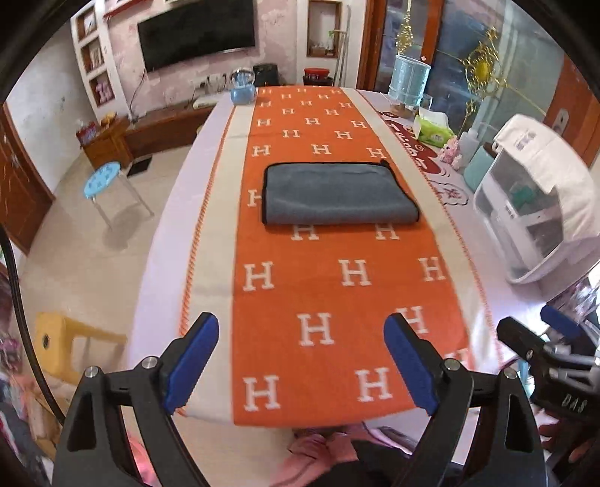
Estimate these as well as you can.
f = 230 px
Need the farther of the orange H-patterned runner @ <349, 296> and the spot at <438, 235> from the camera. I'd go with the spot at <438, 235>.
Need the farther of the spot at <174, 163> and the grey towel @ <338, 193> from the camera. I'd go with the spot at <174, 163>.
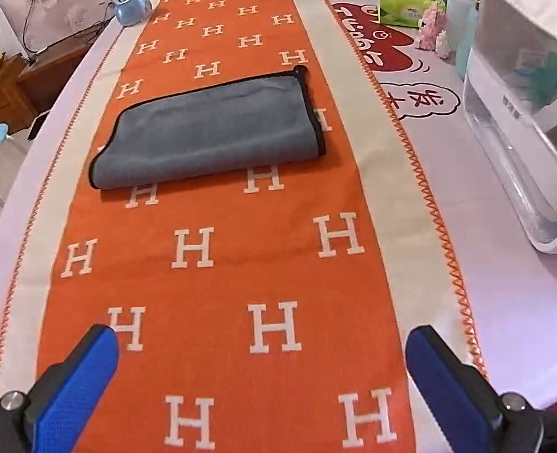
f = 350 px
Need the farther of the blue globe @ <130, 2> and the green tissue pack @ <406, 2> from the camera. I'd go with the blue globe.
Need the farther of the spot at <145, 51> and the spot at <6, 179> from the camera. I'd go with the spot at <6, 179>.
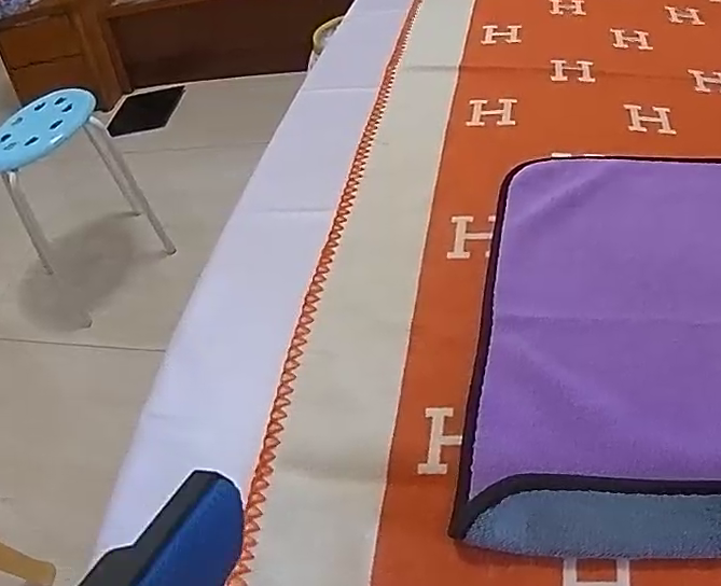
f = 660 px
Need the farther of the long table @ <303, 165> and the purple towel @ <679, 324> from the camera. I'd go with the long table.
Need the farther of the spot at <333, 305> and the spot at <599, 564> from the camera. I'd go with the spot at <333, 305>.
